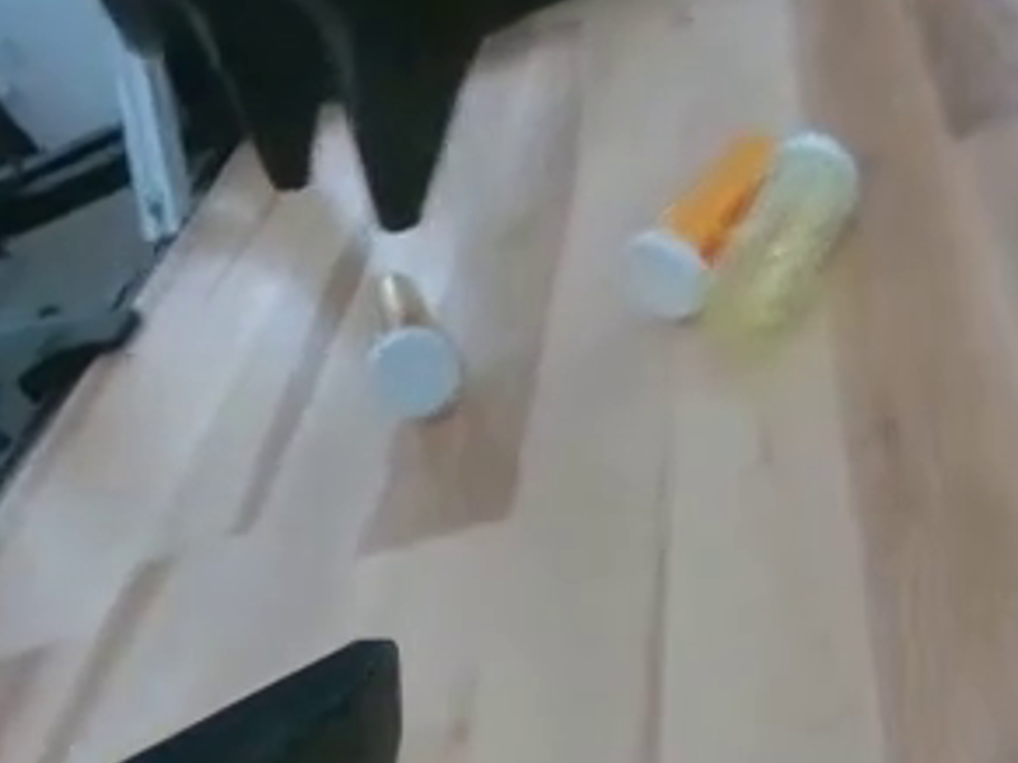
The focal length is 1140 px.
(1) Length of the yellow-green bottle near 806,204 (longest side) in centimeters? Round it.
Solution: 6
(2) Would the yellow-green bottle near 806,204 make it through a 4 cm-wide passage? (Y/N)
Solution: Y.
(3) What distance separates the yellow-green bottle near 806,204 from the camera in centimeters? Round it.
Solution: 31
